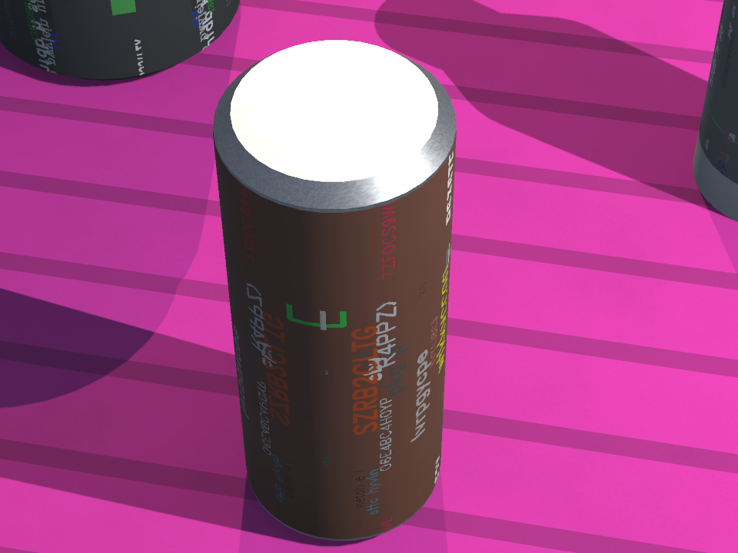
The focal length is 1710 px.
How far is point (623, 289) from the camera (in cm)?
51.2
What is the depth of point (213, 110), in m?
0.565
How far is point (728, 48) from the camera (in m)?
0.495
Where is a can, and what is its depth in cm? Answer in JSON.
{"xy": [338, 280], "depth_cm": 37.1}
